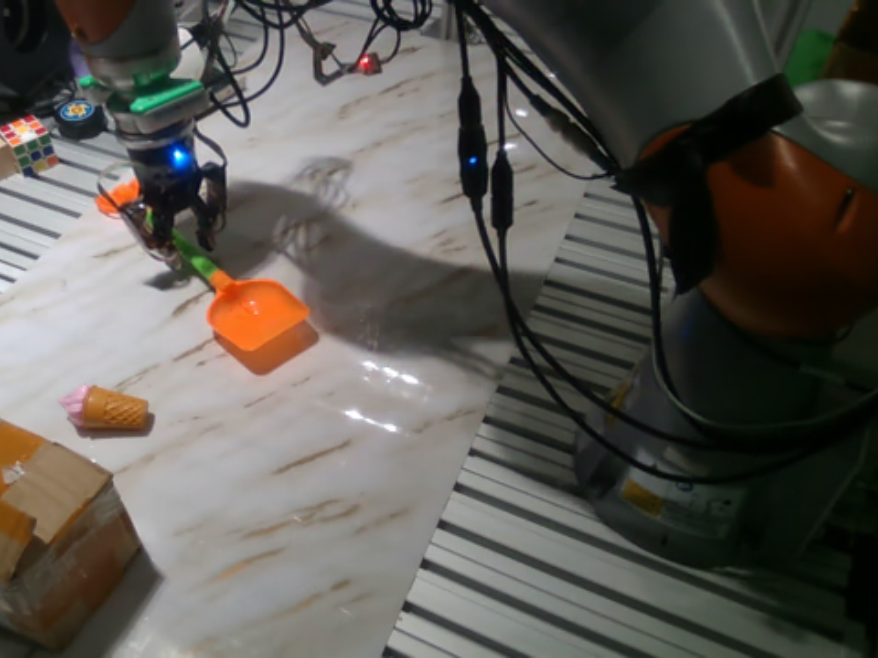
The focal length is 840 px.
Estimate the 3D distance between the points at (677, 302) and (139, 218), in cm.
58.0
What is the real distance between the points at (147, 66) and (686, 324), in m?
0.566
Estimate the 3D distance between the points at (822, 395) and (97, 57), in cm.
71.5
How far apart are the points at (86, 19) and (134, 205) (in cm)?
21.9
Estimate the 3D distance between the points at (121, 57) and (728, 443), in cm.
65.5
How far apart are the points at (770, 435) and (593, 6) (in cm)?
35.5
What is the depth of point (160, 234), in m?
1.007
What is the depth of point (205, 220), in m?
1.025
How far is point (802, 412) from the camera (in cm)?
63.6
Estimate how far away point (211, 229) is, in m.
1.037
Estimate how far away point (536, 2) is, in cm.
52.2
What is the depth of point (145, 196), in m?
0.961
